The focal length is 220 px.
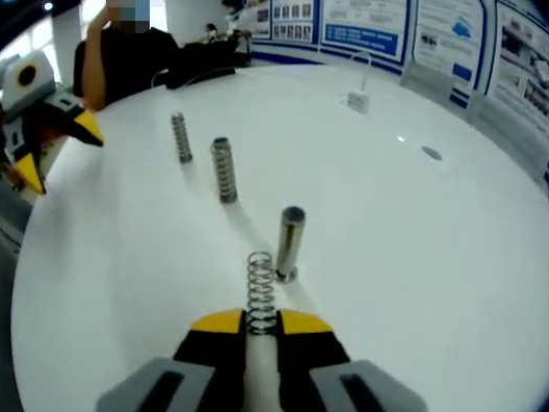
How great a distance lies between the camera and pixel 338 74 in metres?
0.68

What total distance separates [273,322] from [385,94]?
675 mm

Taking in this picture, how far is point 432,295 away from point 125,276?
22.9 cm

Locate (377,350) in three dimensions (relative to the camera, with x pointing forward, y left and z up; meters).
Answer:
(0.100, -0.064, -0.086)

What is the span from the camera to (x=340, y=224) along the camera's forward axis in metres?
0.17

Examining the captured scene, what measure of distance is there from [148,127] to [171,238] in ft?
0.86

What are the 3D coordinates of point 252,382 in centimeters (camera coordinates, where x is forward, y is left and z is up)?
(8.9, 1.0, -9.4)

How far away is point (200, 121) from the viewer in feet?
1.03

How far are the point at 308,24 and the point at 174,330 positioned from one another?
10.646ft

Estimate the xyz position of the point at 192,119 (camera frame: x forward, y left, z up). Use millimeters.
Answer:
(324, 134, 145)

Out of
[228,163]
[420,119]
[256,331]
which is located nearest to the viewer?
[256,331]

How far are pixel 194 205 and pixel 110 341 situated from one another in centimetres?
13.2

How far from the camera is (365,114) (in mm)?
364

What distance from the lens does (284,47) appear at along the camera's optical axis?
2.75m

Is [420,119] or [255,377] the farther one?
[420,119]

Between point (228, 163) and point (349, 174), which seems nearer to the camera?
point (228, 163)

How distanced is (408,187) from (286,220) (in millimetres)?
186

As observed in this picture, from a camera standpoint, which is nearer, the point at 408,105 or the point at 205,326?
the point at 205,326

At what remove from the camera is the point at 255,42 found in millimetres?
3264

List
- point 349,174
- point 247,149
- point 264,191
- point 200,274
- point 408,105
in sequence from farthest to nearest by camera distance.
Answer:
point 408,105 > point 247,149 > point 349,174 > point 264,191 > point 200,274

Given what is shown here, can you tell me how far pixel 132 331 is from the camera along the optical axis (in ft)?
0.33

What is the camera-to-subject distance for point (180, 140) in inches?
8.30

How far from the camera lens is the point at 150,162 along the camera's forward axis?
231mm
